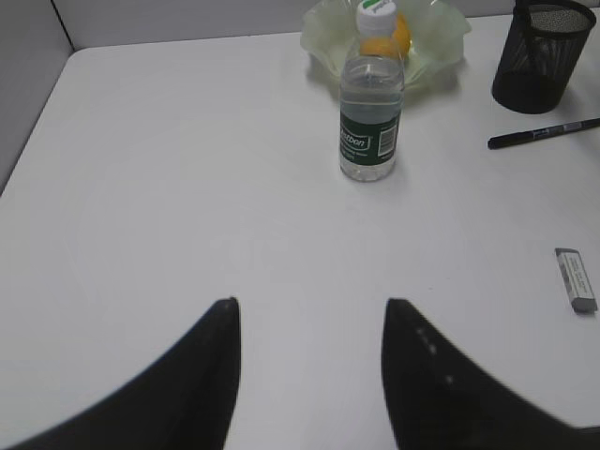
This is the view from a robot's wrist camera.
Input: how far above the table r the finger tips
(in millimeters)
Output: I'd estimate 229 mm.
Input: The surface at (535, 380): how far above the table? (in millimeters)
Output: It's 0 mm up.
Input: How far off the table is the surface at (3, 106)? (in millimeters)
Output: Its height is 49 mm.
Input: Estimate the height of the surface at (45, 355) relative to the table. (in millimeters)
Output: Its height is 0 mm.
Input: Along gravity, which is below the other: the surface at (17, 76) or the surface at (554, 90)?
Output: The surface at (554, 90) is lower.
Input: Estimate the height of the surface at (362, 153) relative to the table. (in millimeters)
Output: It's 39 mm up.
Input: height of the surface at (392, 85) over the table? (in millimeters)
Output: Its height is 108 mm.
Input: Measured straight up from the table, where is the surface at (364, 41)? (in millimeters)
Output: It's 142 mm up.
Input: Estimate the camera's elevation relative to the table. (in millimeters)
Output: It's 342 mm up.
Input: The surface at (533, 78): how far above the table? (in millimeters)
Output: It's 44 mm up.
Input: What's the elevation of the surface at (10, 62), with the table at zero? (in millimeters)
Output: Its height is 71 mm.
